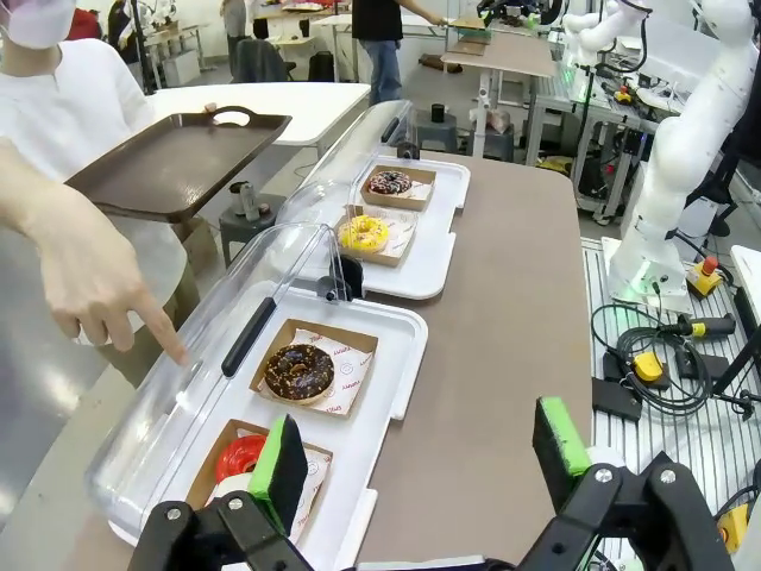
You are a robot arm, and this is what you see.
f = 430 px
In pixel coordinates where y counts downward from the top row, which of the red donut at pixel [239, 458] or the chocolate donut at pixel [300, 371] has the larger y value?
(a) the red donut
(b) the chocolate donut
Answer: a
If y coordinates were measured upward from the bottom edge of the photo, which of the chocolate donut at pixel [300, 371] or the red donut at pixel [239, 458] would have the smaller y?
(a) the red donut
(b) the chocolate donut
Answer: a
